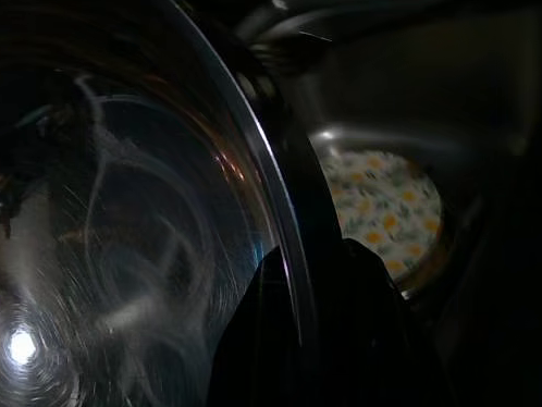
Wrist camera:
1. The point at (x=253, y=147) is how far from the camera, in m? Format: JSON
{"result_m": 0.073}
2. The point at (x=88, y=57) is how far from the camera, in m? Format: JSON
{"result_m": 0.125}
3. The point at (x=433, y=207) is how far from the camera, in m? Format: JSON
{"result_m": 0.430}
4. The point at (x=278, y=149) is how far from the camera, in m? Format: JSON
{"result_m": 0.073}
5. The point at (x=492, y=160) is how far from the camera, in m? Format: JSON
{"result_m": 0.461}
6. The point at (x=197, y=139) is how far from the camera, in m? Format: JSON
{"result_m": 0.118}
